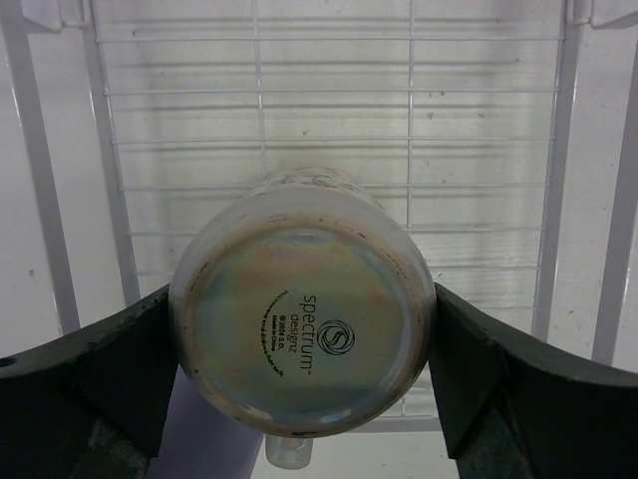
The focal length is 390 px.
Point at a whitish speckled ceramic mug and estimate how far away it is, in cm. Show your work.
Pixel: (299, 310)
Endpoints: (199, 387), (407, 234)
Size in pixels = sqrt((407 - 199)^2 + (387 - 234)^2) = 258 px
True size ≈ 8.1 cm
Depth = focal length * true size / size in pixels = 390 * 8.1 / 258 = 12.2 cm
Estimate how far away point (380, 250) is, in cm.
11.2
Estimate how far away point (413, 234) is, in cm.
28.2
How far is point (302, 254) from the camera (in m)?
0.112
